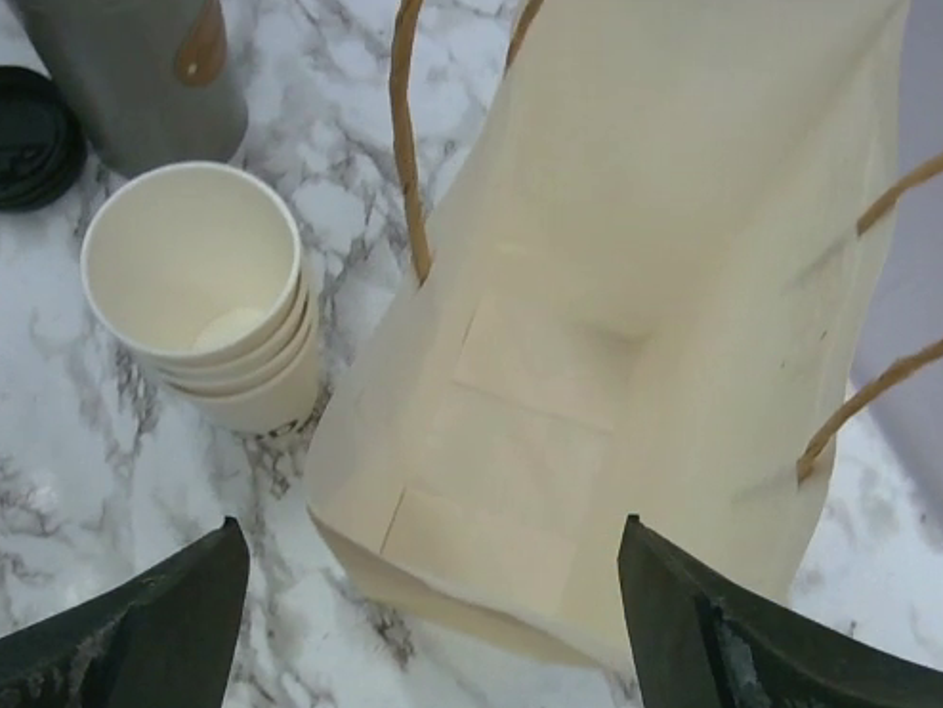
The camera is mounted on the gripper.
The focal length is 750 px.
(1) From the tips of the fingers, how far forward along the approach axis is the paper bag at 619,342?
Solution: 280 mm.
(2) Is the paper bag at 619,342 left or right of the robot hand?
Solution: Right.
